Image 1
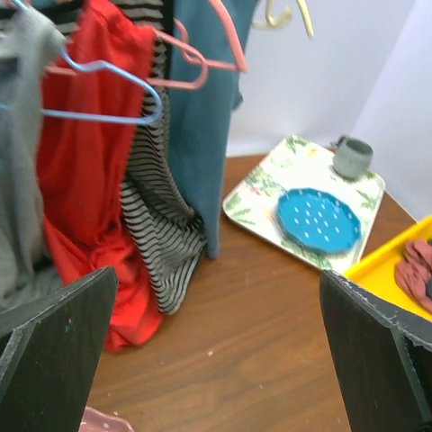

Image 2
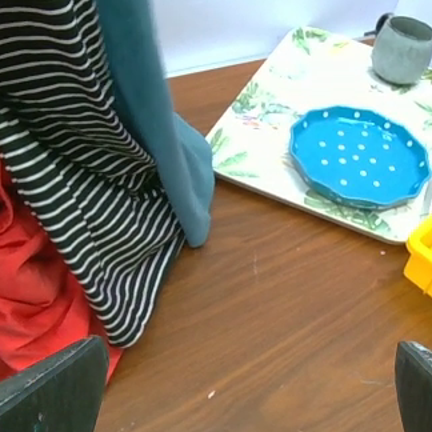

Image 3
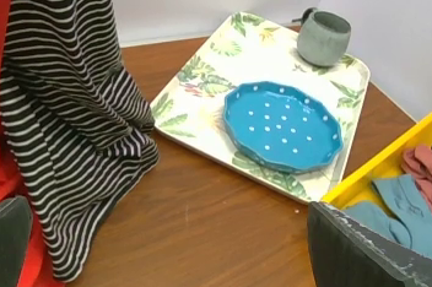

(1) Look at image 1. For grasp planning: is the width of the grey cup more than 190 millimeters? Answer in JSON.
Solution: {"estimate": false}
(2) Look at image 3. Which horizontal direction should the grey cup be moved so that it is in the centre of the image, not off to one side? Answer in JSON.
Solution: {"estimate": "left"}
